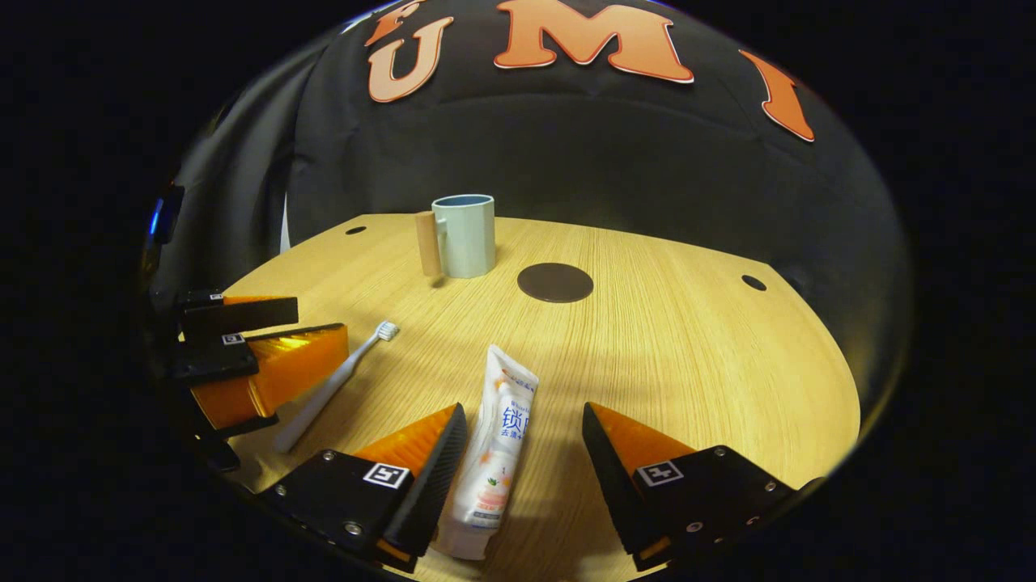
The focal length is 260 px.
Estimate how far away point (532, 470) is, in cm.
12.3
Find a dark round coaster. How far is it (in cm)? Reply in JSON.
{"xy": [552, 281], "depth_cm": 30.2}
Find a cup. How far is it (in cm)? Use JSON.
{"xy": [455, 225], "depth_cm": 27.0}
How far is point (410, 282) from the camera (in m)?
0.300
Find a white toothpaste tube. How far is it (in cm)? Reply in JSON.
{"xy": [494, 451], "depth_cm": 11.6}
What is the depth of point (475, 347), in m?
0.212
